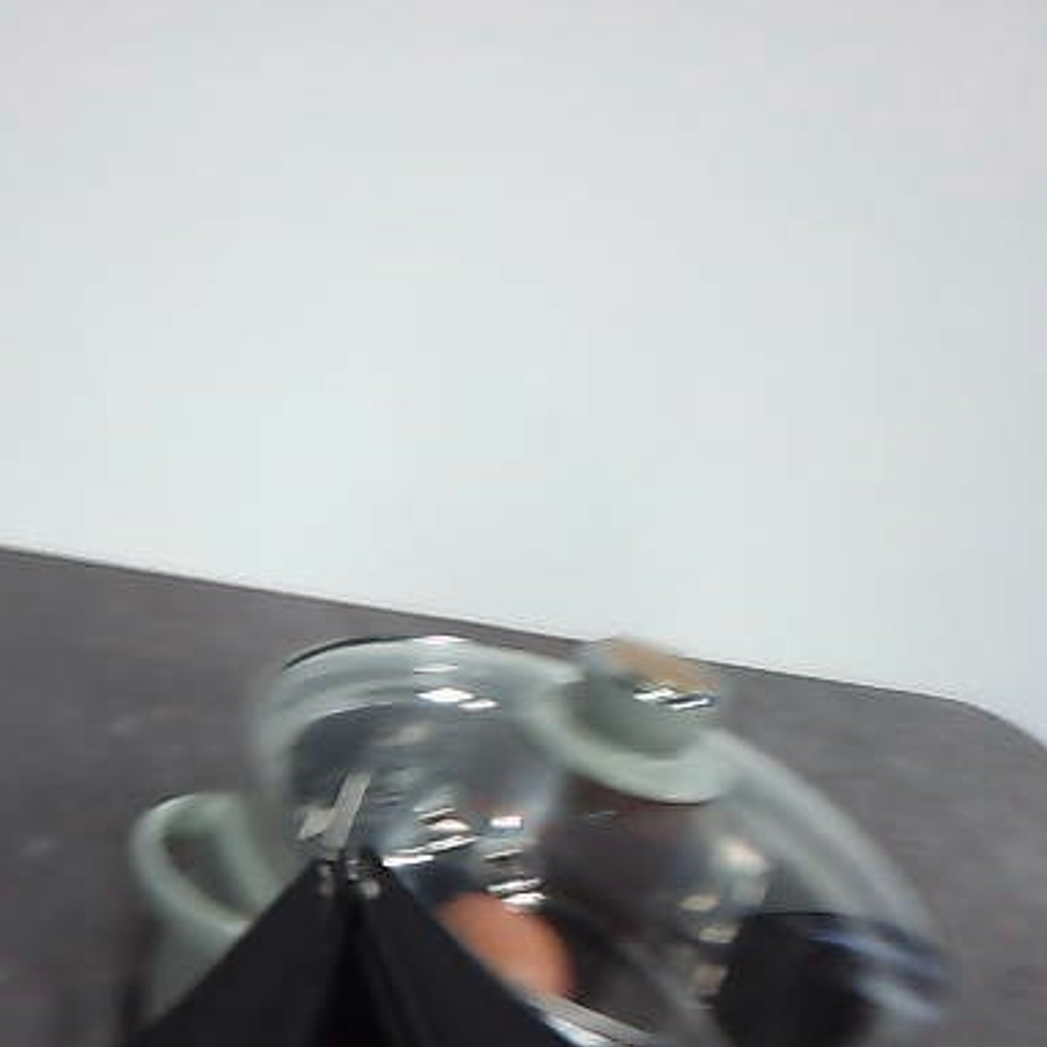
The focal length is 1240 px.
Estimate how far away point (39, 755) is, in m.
0.613
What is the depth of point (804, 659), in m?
1.098
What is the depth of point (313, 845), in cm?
34.4
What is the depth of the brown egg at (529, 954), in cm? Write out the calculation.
Real span ≈ 4.8 cm
Opposite edges: (460, 895), (571, 989)
Span in pixels = √((571 - 460)² + (989 - 895)²) = 145 px
Depth = focal length · real span / span in pixels = 1240 · 4.8 / 145 = 41.0 cm
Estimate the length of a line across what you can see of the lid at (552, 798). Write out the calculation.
Real span ≈ 23.3 cm
Opposite edges: (319, 649), (924, 1035)
Span in pixels = √((924 - 319)² + (1035 - 649)²) = 718 px
